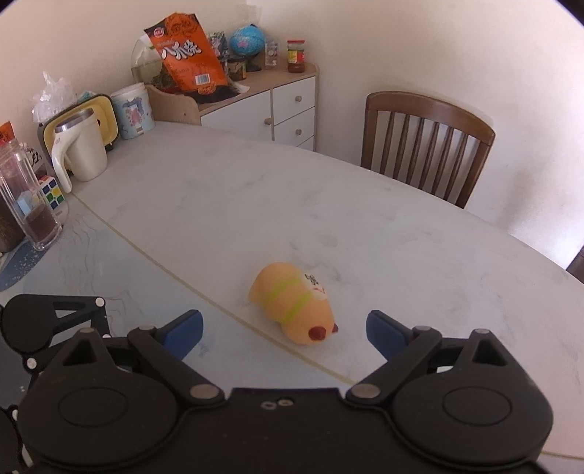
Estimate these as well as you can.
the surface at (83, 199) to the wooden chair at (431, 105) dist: 965mm
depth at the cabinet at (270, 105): 788mm
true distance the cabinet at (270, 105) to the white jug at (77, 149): 584mm
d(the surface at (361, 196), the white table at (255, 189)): 147mm
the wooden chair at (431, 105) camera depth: 728mm
